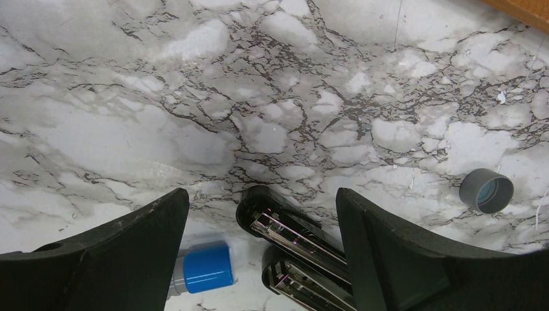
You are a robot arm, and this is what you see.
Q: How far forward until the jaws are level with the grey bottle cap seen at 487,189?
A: 0.041 metres.
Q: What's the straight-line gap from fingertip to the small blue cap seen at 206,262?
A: 0.076 metres.
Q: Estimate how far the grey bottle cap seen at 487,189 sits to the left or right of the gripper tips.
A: 0.176 metres right.
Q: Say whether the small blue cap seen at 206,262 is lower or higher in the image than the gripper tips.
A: Lower.
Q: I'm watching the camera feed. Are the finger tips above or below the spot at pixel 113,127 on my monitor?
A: Below.
